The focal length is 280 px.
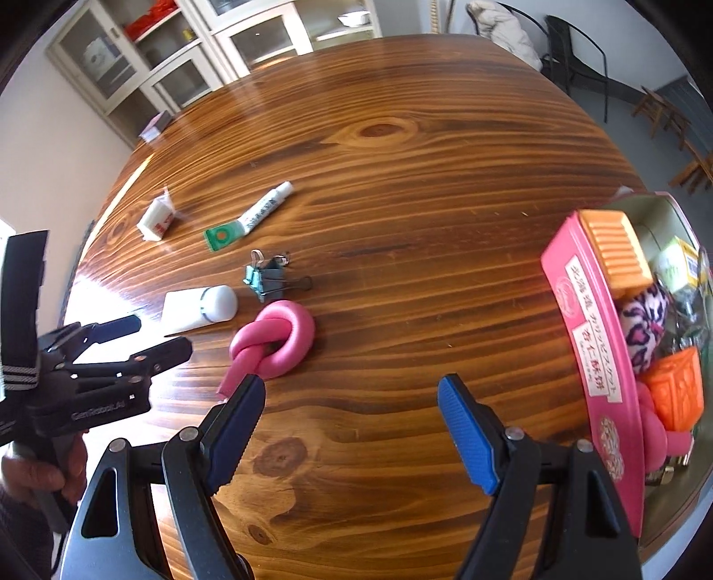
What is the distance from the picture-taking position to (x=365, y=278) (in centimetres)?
19.3

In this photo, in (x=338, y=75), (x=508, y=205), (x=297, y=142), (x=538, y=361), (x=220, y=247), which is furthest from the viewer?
(x=338, y=75)

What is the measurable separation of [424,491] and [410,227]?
0.185m

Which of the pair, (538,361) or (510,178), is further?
(510,178)

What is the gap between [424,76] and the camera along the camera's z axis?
0.285m

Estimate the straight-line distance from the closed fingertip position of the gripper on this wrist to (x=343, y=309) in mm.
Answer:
68

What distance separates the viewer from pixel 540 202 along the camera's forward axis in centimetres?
18.2

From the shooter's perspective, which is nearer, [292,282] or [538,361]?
[538,361]

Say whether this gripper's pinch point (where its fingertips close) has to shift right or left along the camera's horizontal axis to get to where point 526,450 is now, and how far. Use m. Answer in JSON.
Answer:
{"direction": "right", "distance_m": 0.052}

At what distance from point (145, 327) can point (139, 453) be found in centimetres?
23.1

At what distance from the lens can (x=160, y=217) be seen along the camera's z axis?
0.831 feet

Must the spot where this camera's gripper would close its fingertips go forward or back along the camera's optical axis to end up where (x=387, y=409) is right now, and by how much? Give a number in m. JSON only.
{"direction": "forward", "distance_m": 0.030}

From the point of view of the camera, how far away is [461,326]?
0.167 metres

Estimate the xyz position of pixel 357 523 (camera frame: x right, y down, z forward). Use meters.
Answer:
(0.004, 0.141, 0.136)

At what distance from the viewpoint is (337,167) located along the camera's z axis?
24.1 cm

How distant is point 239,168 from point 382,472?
336 mm

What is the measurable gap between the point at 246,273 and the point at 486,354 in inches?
7.31

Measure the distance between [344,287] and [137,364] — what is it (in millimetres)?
147

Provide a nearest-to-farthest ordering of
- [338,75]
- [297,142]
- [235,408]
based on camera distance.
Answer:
1. [235,408]
2. [297,142]
3. [338,75]

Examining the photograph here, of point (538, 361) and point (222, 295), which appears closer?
point (538, 361)

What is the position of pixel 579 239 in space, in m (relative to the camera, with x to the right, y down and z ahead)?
(0.130, -0.037, 0.113)

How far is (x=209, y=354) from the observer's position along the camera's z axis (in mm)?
202

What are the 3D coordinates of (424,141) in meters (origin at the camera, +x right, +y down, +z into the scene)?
(0.074, -0.162, 0.231)

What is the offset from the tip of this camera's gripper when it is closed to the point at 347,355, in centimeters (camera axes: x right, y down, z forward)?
(-0.3, -0.3, 4.8)

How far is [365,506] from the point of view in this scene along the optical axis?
139 mm

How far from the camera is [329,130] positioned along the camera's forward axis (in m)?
0.268

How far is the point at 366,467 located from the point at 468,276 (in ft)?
0.468
